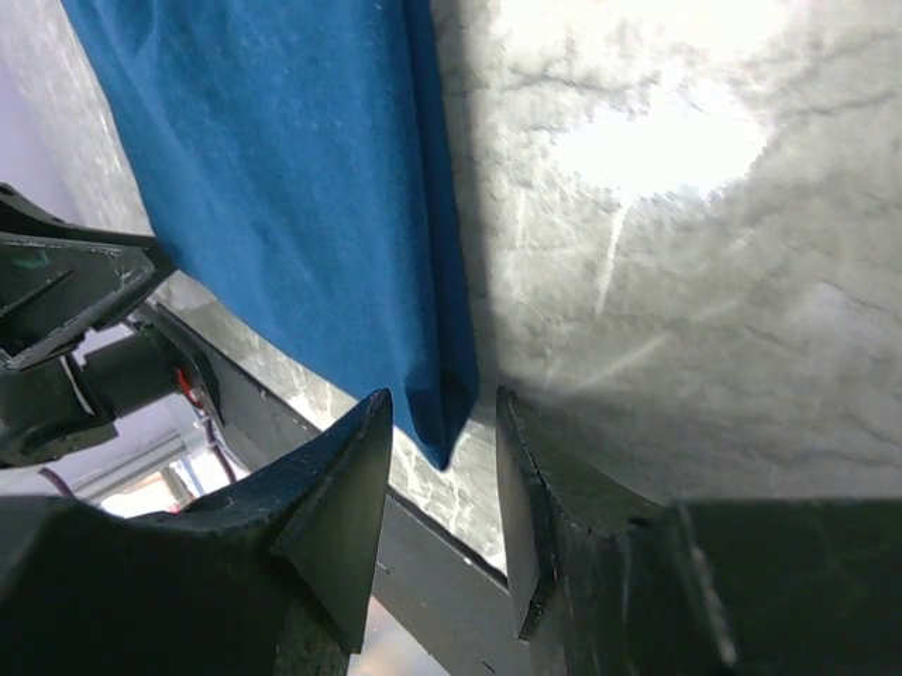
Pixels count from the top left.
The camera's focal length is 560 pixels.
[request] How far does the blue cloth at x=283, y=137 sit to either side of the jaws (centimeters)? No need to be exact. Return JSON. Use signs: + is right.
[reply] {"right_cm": -5}
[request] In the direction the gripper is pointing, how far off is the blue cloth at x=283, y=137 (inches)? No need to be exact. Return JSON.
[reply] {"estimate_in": 3}
